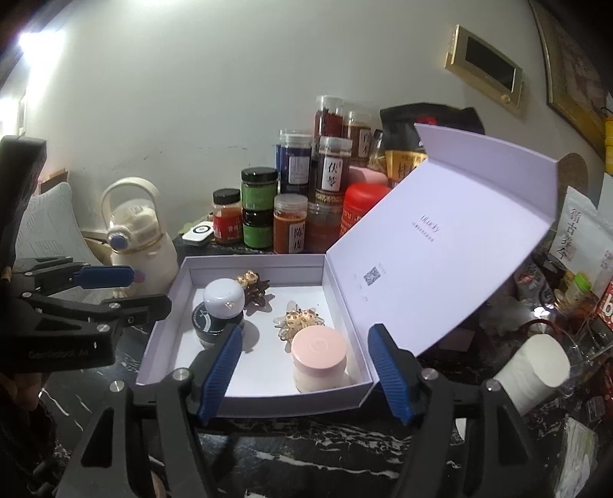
**how far away is the black marble-patterned countertop at pixel (x=326, y=441) from the plain white wall at pixel (x=230, y=96)**
673 millimeters

**Determine whether the plain white wall at pixel (x=230, y=96) is located at a distance greater than 230 millimeters from the camera. Return a boolean.**
true

**what depth is pixel (x=336, y=162) at**
381 millimeters

